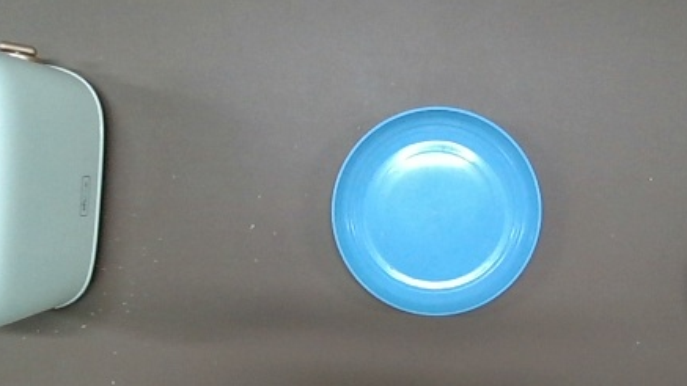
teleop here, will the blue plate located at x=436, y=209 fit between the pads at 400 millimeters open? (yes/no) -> yes
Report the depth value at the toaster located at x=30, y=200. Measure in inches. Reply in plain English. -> From the lens, the toaster located at x=30, y=200 is about 18.7 inches away.
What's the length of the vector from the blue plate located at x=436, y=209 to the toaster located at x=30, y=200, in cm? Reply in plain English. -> A straight line from the blue plate located at x=436, y=209 to the toaster located at x=30, y=200 would be 34.6 centimeters long.
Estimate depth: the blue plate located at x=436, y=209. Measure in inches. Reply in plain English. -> From where the picture was taken, the blue plate located at x=436, y=209 is about 23.4 inches away.
